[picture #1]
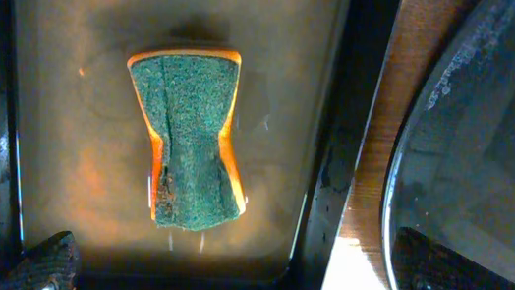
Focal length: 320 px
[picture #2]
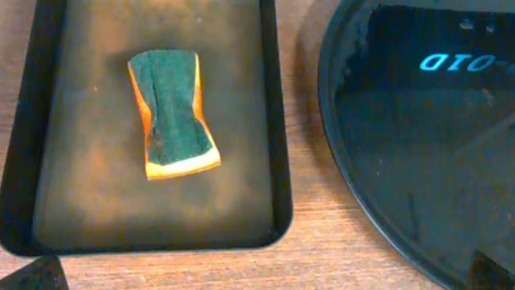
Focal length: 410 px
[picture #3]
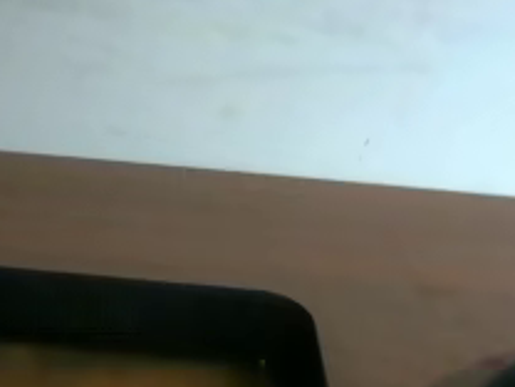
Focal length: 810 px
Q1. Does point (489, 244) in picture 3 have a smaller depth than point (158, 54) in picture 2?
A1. no

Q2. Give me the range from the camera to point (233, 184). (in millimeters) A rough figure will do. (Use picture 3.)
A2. 620

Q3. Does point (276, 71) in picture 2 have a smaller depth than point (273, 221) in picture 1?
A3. no

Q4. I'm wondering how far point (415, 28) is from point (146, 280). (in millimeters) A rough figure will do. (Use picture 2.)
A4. 326

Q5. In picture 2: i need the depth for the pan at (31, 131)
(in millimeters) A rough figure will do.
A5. 297

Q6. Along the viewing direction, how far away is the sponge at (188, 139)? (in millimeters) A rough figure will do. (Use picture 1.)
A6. 161

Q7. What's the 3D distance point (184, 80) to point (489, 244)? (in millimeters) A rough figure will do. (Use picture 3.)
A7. 252

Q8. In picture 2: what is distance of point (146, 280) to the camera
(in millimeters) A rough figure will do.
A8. 286

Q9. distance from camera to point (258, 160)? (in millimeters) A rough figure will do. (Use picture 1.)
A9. 201

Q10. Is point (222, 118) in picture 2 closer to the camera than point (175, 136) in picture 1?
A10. no

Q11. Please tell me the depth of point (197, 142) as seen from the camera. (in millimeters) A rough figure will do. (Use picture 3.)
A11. 645

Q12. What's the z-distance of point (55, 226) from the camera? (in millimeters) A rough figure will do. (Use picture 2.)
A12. 292

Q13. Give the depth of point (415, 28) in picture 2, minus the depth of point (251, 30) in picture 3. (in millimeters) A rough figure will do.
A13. -228

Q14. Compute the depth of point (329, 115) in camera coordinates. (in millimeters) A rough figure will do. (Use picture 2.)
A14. 321

